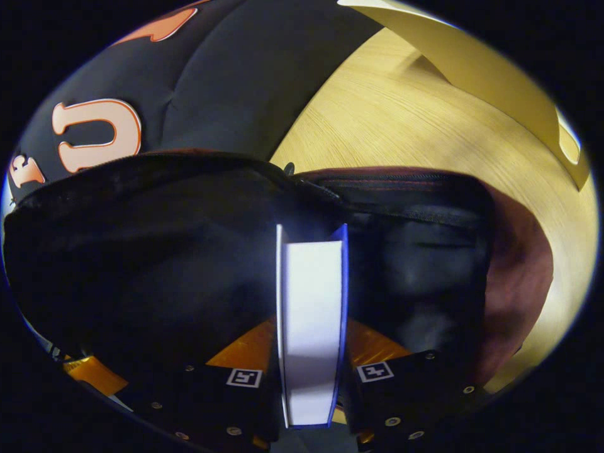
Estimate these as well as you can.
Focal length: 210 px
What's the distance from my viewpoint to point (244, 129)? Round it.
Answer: About 46 centimeters from the camera.
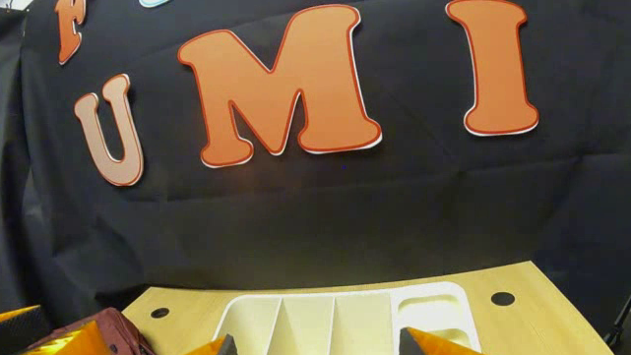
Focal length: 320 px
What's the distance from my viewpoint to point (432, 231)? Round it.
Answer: About 68 centimeters from the camera.
